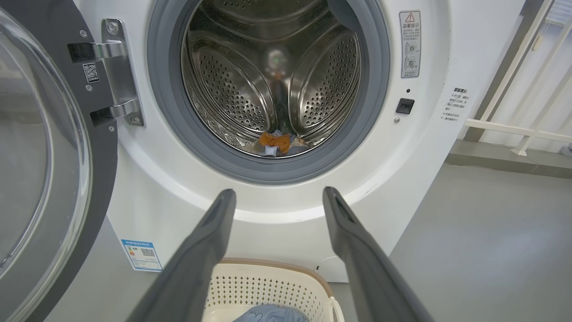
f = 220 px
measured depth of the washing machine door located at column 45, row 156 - 8 inches
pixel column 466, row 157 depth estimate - 48 inches
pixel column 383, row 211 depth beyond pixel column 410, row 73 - 4 inches
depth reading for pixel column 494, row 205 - 36 inches
